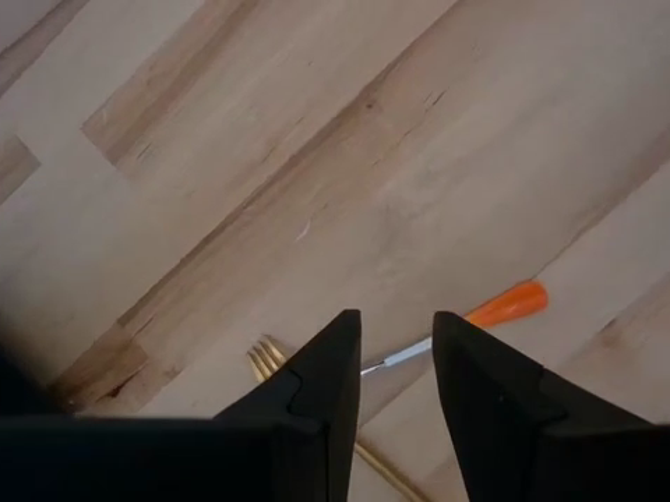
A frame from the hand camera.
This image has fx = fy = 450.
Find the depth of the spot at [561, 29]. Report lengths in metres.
0.236 m.
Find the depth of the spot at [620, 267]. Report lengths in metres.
0.242 m.
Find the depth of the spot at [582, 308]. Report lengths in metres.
0.245 m.
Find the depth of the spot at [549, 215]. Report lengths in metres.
0.243 m.
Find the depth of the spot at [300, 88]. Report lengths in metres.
0.248 m.
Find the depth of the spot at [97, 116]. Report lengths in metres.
0.256 m.
